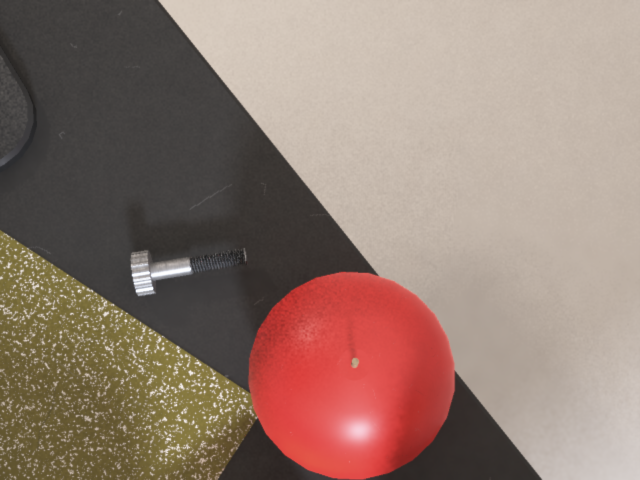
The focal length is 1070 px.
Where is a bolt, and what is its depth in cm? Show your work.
Pixel: (177, 267)
Endpoints: (132, 274), (246, 257)
Size in pixels = √((246 − 132)² + (274 − 257)²) = 115 px
Real size ≈ 4.9 cm
Depth = focal length × real size / size in pixels = 1070 × 4.9 / 115 = 45.6 cm
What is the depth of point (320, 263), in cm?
47.7
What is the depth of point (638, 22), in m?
1.418
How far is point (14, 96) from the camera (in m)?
0.483
